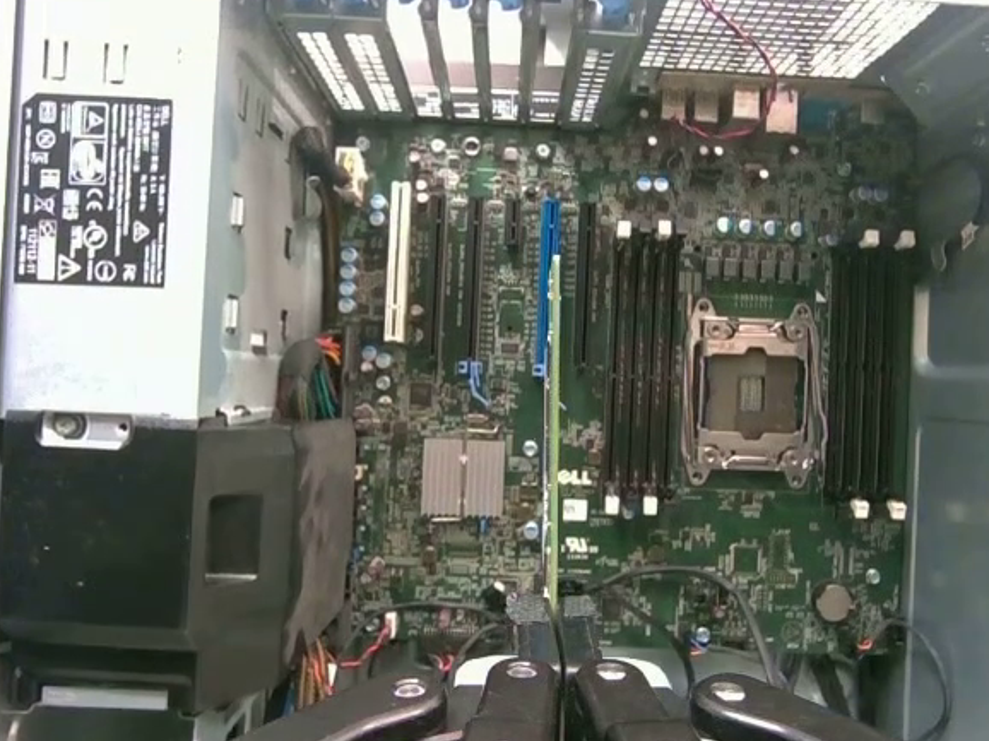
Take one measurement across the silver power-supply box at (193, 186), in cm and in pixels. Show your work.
True span: about 11.8 cm
Endpoints: (16, 179), (303, 191)
Apparent span = sqrt((303 - 16)^2 + (191 - 179)^2) = 287 px
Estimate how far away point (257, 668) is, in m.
0.247
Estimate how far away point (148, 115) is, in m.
0.226
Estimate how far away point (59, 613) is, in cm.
22.2
